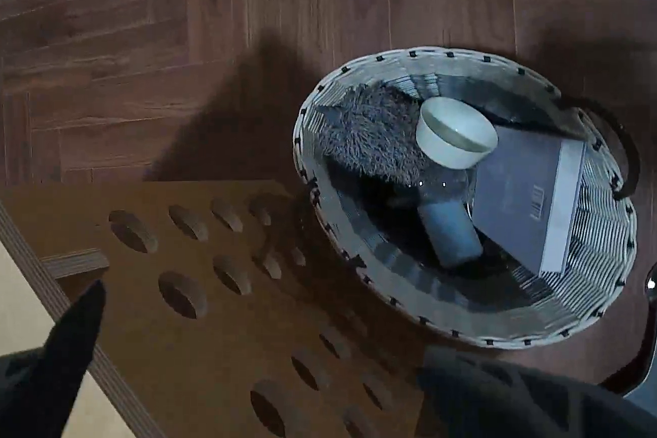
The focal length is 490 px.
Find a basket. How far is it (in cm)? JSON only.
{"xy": [493, 302], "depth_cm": 64.9}
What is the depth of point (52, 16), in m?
1.209
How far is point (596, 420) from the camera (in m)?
0.072
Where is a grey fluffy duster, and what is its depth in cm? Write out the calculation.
Position in the image: (367, 128)
Edges: (364, 174), (389, 85)
Size in pixels = sqrt((389 - 364)^2 + (174 - 85)^2) = 92 px
Real size: about 12.4 cm
Depth = focal length * real size / size in pixels = 490 * 12.4 / 92 = 66.0 cm
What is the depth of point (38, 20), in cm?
123.0
